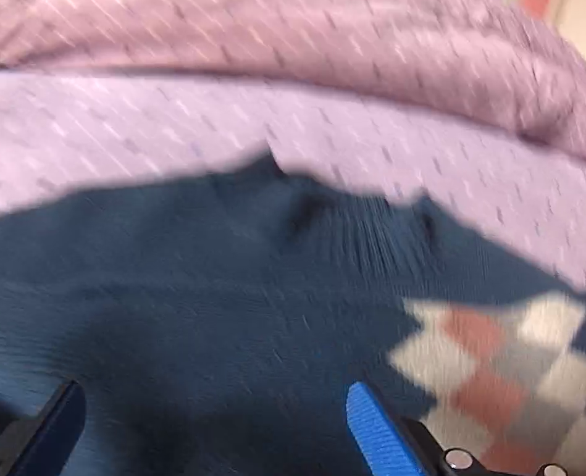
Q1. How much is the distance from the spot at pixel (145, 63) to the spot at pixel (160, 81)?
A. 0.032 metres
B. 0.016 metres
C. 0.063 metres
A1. A.

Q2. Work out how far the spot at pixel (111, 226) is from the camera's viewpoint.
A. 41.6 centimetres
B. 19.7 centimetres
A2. B.

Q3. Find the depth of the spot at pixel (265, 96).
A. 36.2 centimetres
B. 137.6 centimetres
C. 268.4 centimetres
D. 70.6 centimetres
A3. A.

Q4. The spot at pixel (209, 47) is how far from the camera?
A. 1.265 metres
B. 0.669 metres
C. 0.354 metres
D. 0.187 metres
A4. C.

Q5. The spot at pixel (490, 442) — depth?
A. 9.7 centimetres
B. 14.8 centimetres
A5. B.

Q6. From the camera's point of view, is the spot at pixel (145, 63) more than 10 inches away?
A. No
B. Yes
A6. B.

